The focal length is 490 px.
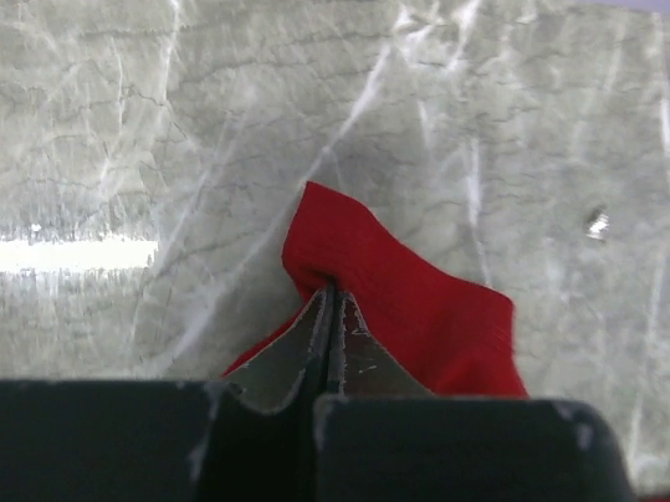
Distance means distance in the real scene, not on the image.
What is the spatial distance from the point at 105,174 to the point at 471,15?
5.44 inches

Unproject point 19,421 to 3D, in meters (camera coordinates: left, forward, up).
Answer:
(0.021, 0.033, -0.011)

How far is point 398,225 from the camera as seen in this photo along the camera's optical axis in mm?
172

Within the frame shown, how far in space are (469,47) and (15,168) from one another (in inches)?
6.04

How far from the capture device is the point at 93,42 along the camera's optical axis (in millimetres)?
143

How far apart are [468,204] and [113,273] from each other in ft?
0.401

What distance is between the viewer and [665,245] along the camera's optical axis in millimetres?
206

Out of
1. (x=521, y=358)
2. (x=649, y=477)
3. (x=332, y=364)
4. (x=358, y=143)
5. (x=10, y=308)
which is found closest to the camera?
(x=332, y=364)

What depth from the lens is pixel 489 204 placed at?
0.182 m

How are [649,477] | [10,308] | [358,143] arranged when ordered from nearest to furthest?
[10,308] → [358,143] → [649,477]

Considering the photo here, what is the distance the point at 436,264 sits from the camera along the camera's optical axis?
0.580 feet

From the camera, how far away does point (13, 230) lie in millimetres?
141

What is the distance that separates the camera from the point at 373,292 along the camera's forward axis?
168 millimetres

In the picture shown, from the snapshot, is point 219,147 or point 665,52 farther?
point 665,52

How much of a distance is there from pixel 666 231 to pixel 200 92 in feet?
0.656

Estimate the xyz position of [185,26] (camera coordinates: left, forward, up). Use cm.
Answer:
(4.6, 15.0, 6.9)

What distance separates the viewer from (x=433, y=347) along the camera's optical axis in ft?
0.569

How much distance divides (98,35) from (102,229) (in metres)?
0.057

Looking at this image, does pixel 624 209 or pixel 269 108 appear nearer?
pixel 269 108

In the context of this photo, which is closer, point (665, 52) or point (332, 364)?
point (332, 364)

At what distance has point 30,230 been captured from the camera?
0.465ft

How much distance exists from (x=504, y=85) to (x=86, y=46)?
0.142 meters

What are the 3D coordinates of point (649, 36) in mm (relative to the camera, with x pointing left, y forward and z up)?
(-134, 199, 92)
